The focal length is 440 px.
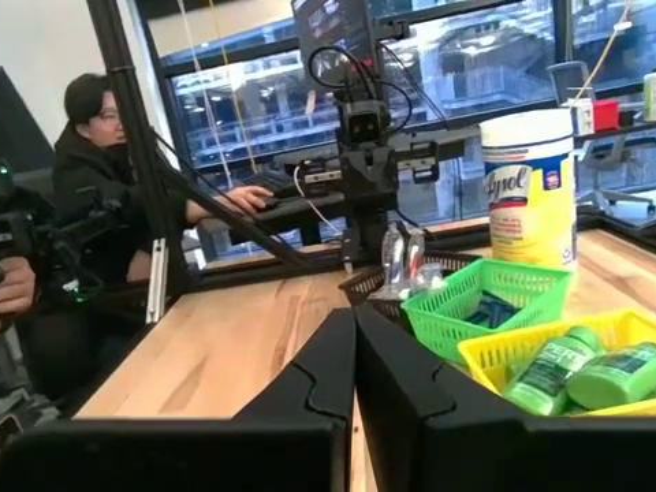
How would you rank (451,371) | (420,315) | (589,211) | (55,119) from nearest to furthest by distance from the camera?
(451,371)
(420,315)
(589,211)
(55,119)

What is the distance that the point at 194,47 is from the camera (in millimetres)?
3430

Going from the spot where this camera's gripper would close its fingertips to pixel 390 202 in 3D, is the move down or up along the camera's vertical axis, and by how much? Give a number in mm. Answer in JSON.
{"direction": "up", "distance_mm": 88}

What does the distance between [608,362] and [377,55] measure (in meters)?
1.065

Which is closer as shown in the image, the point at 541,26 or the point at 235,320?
the point at 235,320

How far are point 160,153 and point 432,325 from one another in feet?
1.942

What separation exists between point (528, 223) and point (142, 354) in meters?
0.552

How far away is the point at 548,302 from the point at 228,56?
3.488 meters

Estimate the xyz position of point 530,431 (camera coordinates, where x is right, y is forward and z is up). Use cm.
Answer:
(1.6, 3.5, -1.5)

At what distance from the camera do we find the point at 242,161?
3.612 m

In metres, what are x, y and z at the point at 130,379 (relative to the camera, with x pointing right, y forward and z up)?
(-0.251, 0.553, -0.169)

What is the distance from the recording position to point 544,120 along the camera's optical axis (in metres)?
0.559

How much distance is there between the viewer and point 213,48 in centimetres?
341.9

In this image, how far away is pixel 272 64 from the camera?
341.5 cm

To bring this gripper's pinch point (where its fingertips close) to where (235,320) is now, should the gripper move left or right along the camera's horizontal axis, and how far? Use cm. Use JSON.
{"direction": "left", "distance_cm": 14.7}

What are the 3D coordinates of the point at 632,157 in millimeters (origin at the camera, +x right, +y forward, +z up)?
(2252, 3332, 654)

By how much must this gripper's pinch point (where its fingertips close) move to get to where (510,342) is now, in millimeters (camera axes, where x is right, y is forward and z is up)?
(143, 260, -61)

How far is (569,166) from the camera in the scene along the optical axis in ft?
1.861

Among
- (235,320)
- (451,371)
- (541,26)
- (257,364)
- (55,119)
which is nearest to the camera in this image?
(451,371)

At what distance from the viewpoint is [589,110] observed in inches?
91.98

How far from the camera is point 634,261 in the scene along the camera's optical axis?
2.004 feet

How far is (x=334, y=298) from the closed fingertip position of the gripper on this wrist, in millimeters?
570

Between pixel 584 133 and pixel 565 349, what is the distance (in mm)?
2422

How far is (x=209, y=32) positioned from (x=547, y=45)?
8.353ft

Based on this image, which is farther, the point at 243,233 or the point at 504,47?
the point at 504,47

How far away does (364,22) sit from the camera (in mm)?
1156
